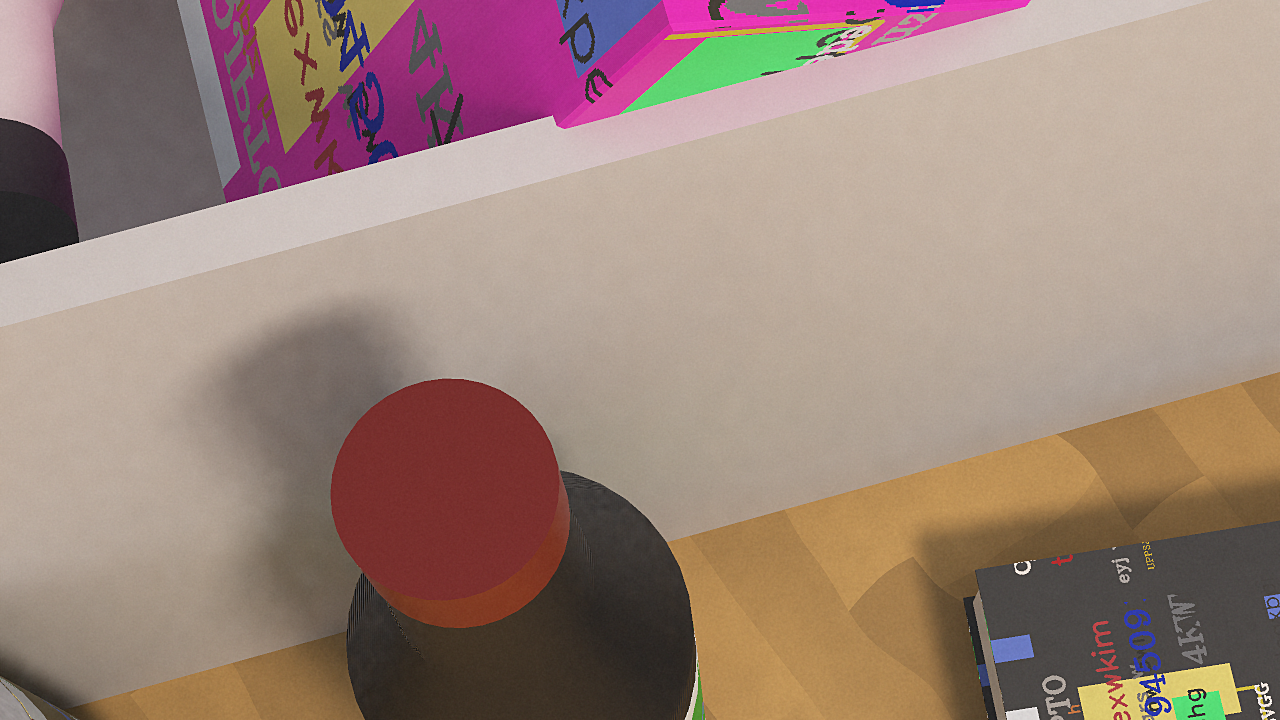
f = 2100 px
Operator: the point at (22, 681) vs the bottle located at (501, 573), which is further away
Robot: The point at (22, 681).
Operator: quick check: the point at (247, 561) or the point at (732, 130) closer to cam?
Robot: The point at (732, 130).
Operator: Estimate depth: the point at (61, 575). In millimetres, please.
Robot: 406 mm.
Operator: If I'm looking through this camera, how far away is the point at (1045, 679) (millimetres)?
Robot: 462 mm.
Operator: Need depth of the point at (490, 708) from the camera. In millimetres, please.
Robot: 324 mm.
Operator: Give me the range from the camera to the point at (814, 137). In millimetres, please.
Robot: 310 mm.
